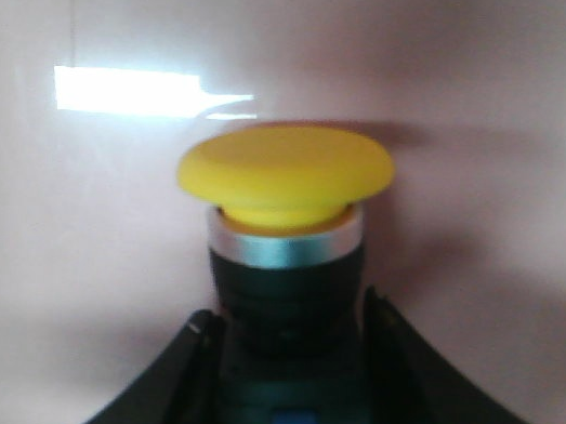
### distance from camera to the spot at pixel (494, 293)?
12.8 cm

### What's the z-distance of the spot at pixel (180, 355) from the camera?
9.2 cm

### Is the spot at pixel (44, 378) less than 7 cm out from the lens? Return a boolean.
false

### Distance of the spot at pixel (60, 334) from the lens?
13.2 cm

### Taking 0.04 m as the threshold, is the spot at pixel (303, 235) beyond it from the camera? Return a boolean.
true

